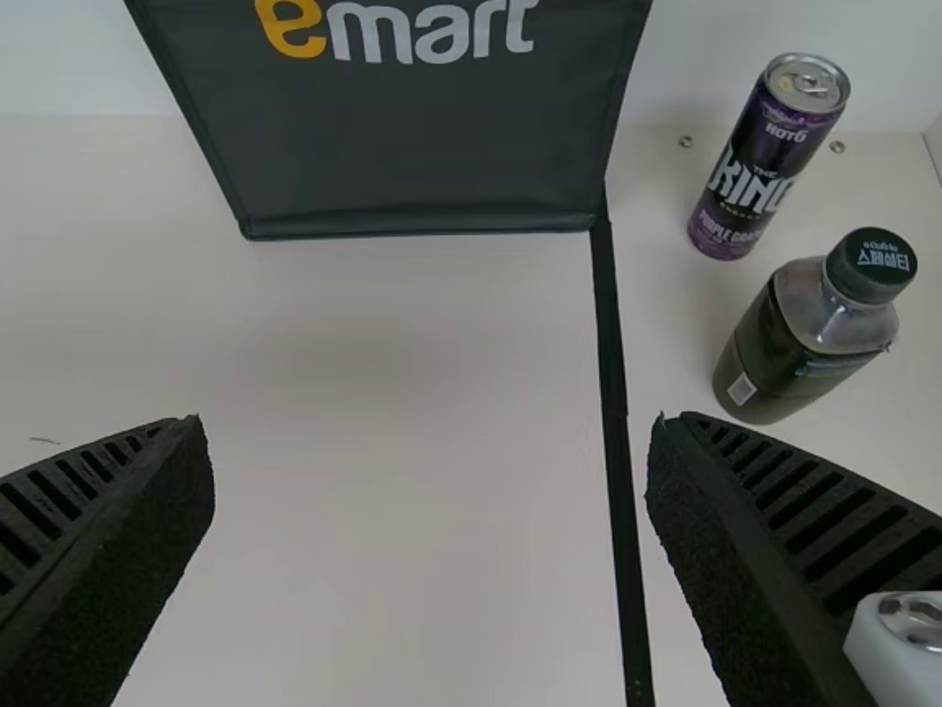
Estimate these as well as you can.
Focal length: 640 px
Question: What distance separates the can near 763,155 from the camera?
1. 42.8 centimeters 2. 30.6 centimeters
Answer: 1.

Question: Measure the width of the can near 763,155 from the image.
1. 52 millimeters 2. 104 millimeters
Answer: 1.

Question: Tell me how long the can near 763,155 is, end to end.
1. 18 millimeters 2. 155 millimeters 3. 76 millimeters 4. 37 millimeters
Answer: 2.

